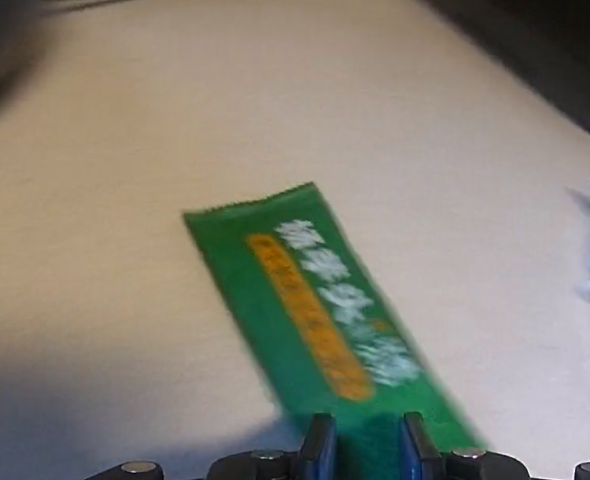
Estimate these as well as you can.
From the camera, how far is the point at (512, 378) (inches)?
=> 9
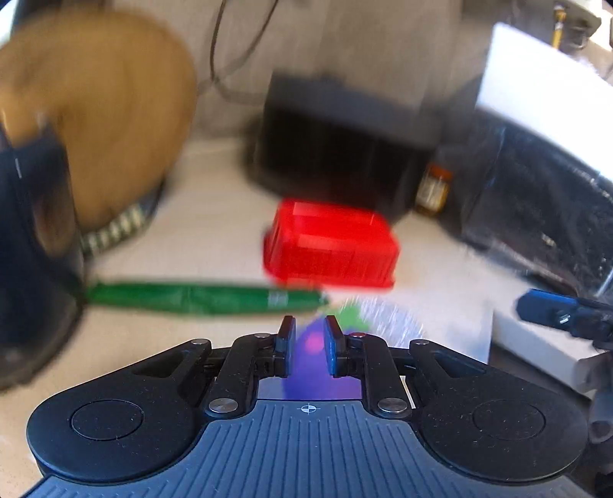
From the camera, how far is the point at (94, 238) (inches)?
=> 11
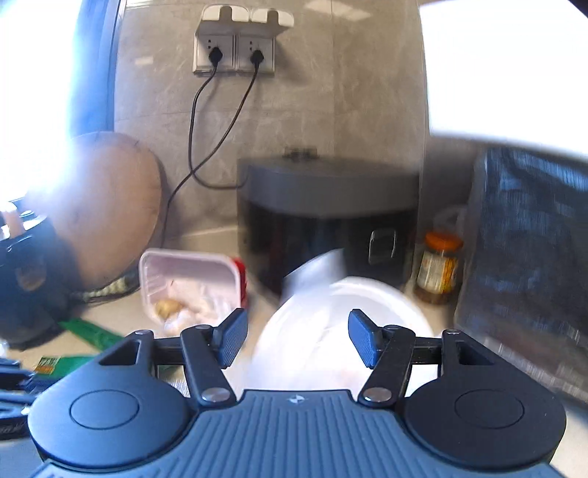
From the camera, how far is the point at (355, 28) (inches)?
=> 21
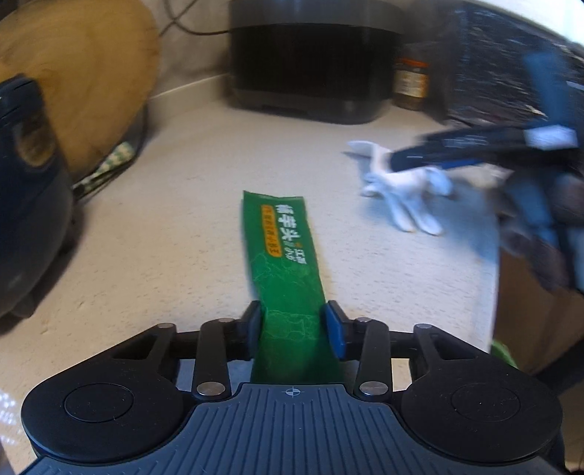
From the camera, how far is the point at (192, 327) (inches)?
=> 6
